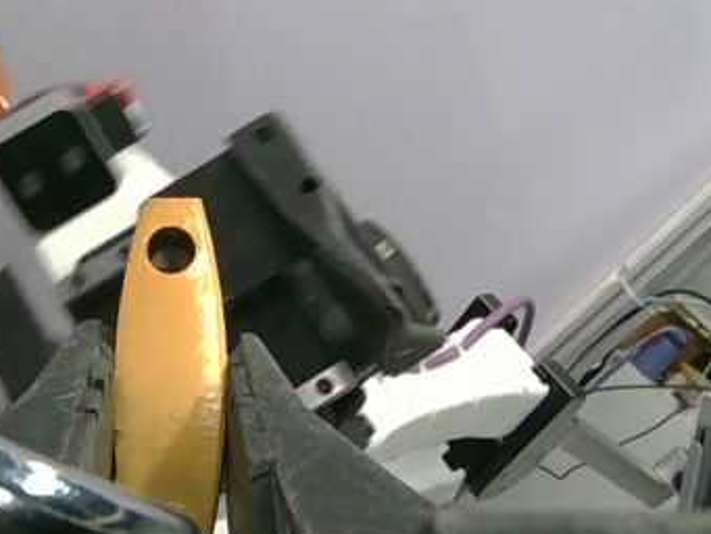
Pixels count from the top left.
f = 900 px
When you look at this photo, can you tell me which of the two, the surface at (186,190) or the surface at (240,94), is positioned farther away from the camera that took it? The surface at (240,94).
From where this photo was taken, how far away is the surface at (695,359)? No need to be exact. Approximately 3400 mm.
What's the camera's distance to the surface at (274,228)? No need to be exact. Approximately 299 mm.
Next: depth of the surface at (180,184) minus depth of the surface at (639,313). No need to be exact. Approximately -543 mm.
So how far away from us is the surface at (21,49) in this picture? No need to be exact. Approximately 684 mm.
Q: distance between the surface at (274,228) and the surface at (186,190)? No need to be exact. Approximately 39 mm.
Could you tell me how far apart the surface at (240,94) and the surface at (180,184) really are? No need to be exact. Approximately 434 mm.
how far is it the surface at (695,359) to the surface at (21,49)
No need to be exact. Approximately 3103 mm.
